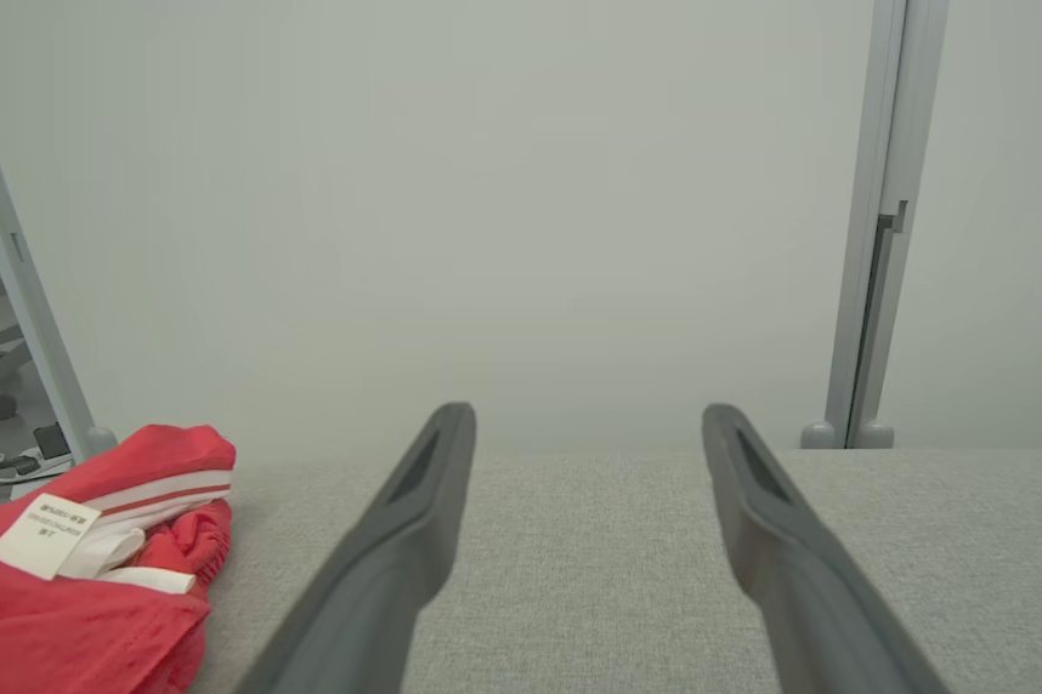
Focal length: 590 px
**Question:** Which way should the camera turn, right or left, for the white tag at (33, 545) to still be visible after whatever is at the centre of the current view has left the frame?
**Answer:** Left

**Question:** Would the white tag at (33, 545) be in the half of this photo touching the neighbouring image if the neighbour went on the right?
**Answer:** No

